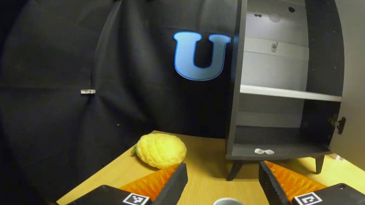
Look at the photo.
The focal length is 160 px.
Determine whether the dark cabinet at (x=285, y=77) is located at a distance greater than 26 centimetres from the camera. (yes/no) Yes.
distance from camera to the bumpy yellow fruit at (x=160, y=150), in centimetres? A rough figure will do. That's 49 centimetres.
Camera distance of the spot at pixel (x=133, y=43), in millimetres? 821 millimetres.
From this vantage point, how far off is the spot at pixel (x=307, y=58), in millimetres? 515 millimetres.
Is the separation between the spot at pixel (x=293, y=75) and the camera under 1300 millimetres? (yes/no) Yes.
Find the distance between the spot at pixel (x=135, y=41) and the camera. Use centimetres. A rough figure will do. Roughly 82 centimetres from the viewpoint.
